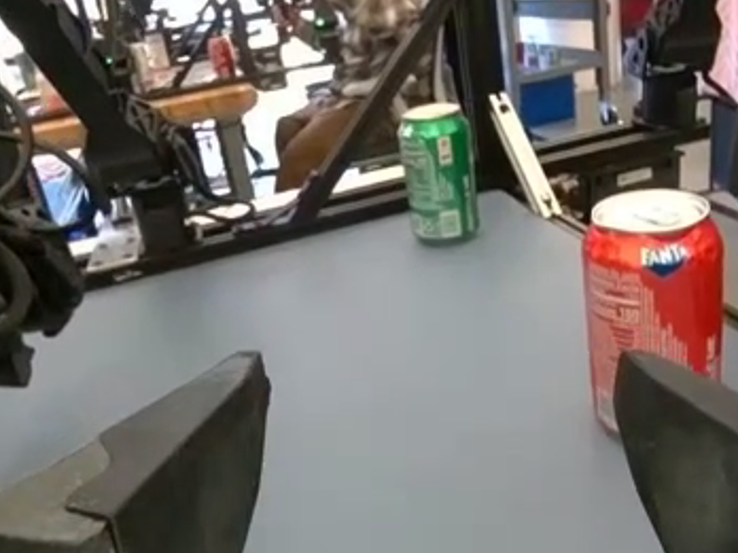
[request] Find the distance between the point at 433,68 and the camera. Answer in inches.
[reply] 29.2 inches.
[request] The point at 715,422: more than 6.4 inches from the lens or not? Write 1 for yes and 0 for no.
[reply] 0
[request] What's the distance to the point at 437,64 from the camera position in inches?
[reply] 29.2 inches.
